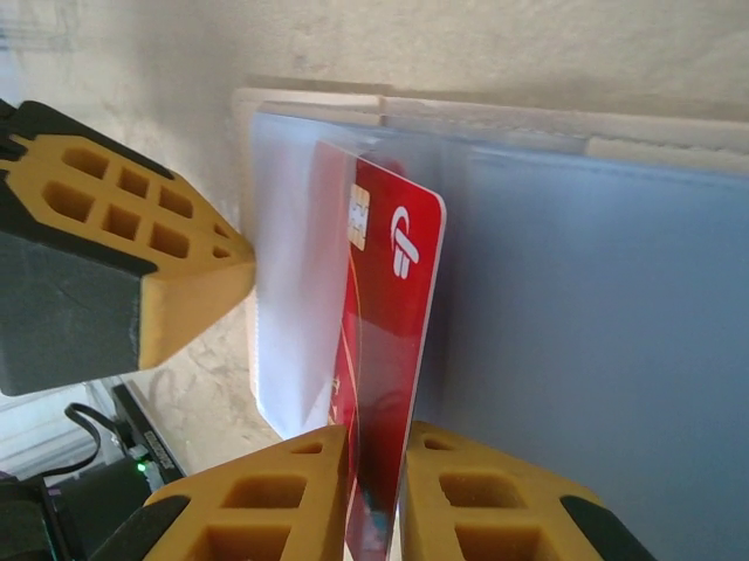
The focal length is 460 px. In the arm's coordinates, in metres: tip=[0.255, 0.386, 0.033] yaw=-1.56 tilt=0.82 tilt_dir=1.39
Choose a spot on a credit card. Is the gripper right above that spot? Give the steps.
Credit card: pixel (387, 304)
Spot straight below the gripper: (375, 443)
Gap right in the image ≈ 0.005 m
Gap up in the image ≈ 0.032 m
Image right, in the arm's axes = (cos(yaw), sin(yaw)) = (cos(-1.56), sin(-1.56)) = (0.011, -1.000)
Image up, in the arm's axes = (-sin(yaw), cos(yaw)) = (1.000, 0.011)
Move = gap right × image right + gap up × image up = 0.005 × (0.011, -1.000) + 0.032 × (1.000, 0.011) = (0.032, -0.005) m
New position = tip + move = (0.255, 0.386) + (0.032, -0.005) = (0.287, 0.381) m
Distance to move = √(0.032² + (-0.005)²) = 0.032 m
Lined up (within 0.02 m)? 0.032 ≥ 0.02, so no
